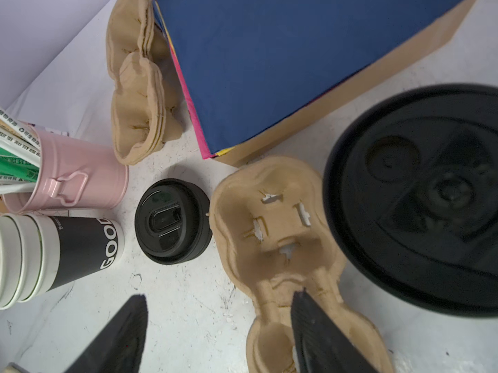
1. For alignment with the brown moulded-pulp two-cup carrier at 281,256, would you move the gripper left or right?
right
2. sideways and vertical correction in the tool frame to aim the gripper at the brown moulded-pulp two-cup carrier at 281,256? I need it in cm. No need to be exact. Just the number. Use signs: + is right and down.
6, 8
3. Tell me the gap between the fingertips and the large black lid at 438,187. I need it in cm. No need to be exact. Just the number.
10
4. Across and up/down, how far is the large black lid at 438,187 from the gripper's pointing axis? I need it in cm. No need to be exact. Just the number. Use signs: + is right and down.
8, -4
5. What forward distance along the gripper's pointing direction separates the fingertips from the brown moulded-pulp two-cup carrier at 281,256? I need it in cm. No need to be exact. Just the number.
10
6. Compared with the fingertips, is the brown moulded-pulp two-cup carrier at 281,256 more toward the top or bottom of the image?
top
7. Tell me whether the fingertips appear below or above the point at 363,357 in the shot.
above
